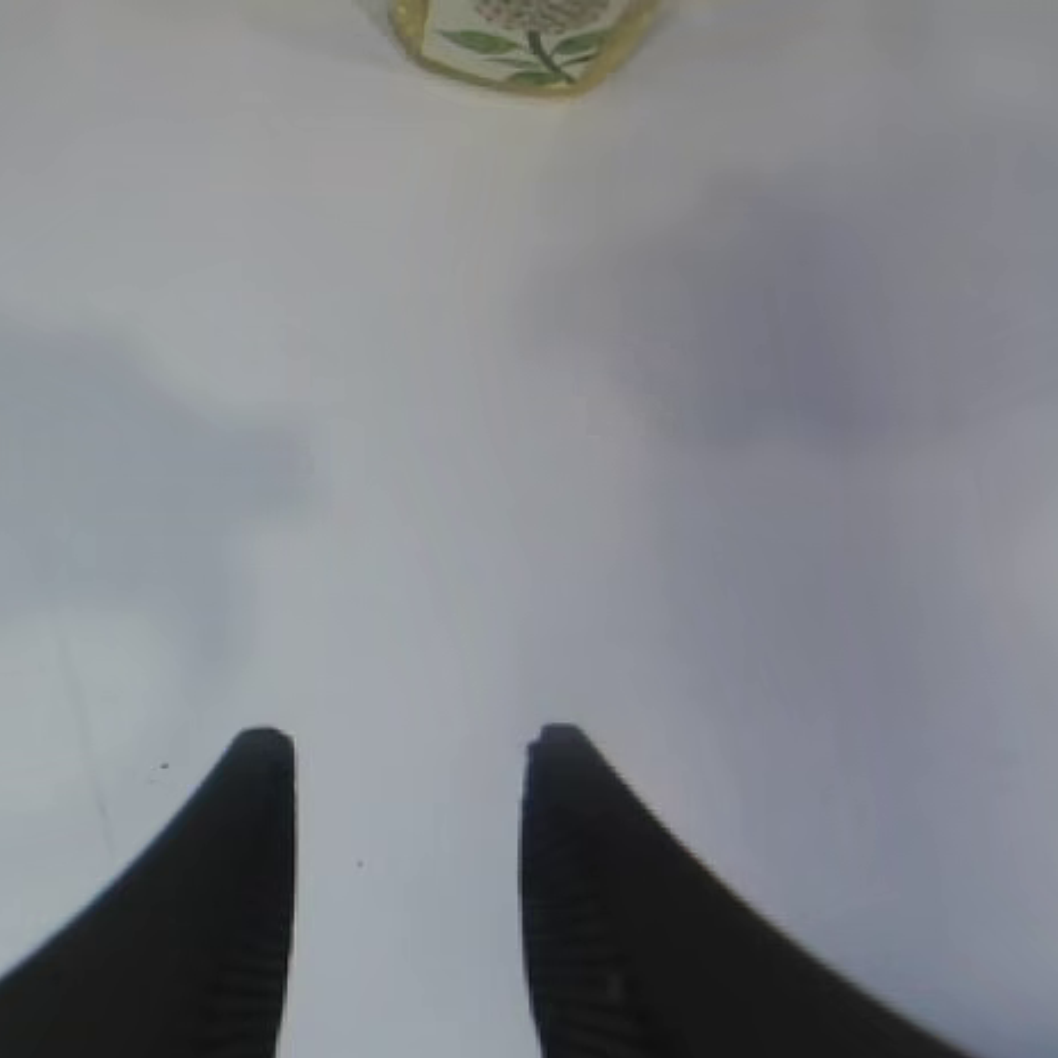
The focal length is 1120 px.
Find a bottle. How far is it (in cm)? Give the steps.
Position in the image: (532, 46)
Edge pixels: (409, 49), (635, 49)
Size in the image = 635 - 409 = 226 px
Actual size ≈ 5.2 cm
Depth = focal length · actual size / size in the image = 1120 · 5.2 / 226 = 25.8 cm
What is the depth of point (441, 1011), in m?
0.271
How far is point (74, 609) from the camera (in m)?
0.267
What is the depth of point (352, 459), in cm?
27.2
